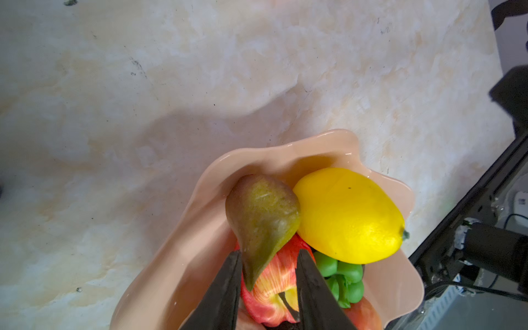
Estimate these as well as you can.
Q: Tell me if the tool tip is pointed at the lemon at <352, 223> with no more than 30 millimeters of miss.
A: no
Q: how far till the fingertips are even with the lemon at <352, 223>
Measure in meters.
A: 0.024
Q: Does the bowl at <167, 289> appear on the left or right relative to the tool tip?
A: left
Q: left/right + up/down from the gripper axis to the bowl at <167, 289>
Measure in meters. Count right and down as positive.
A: -0.066, 0.043
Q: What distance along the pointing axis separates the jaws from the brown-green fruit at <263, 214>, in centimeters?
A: 2.3
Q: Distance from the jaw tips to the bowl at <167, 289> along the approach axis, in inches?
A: 0.5
